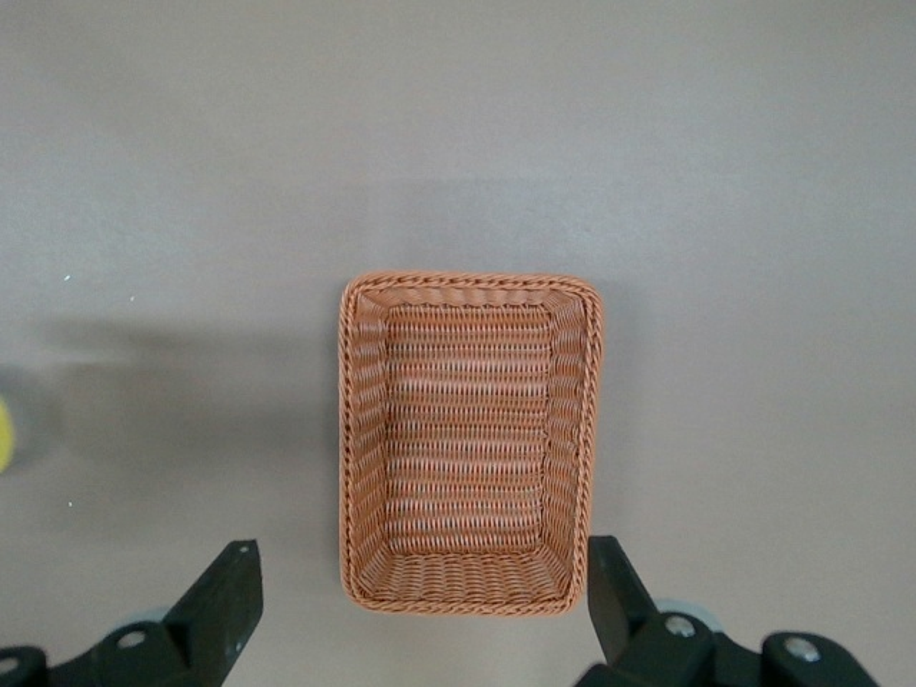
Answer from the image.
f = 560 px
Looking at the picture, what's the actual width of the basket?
0.243 m
